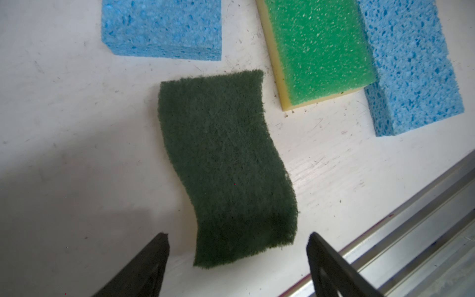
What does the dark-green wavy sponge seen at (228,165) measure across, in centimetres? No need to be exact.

Roughly 6 centimetres

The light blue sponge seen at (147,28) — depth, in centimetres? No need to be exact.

Roughly 11 centimetres

